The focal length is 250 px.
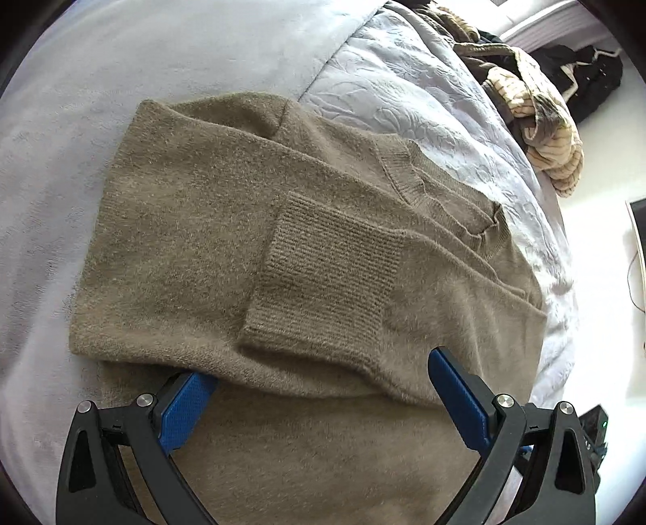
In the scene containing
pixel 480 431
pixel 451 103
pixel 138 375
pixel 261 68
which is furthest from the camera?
pixel 451 103

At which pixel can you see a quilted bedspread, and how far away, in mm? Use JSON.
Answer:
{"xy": [404, 81], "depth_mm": 225}

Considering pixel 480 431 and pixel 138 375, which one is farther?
pixel 138 375

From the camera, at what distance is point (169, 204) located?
4.24 inches

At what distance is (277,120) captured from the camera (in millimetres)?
142

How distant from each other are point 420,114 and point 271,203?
0.643 feet

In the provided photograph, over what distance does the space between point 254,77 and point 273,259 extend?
0.15m

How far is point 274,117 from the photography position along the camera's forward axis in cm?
14.1

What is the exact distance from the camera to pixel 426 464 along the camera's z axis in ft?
0.48

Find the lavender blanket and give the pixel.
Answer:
(170, 49)

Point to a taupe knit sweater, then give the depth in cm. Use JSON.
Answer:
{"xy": [194, 226], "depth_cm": 11.2}

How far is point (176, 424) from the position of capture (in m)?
0.06

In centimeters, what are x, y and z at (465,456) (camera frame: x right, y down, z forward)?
(13.4, 17.1, 16.0)

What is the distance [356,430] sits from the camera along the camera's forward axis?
131 mm

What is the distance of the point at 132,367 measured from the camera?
8.7cm

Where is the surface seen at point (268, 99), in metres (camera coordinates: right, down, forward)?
(-0.038, -0.123, 0.141)

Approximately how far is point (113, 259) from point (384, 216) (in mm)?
163

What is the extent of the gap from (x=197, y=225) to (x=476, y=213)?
23.8 cm

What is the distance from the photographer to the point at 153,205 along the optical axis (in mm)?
103

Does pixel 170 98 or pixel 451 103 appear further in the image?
pixel 451 103
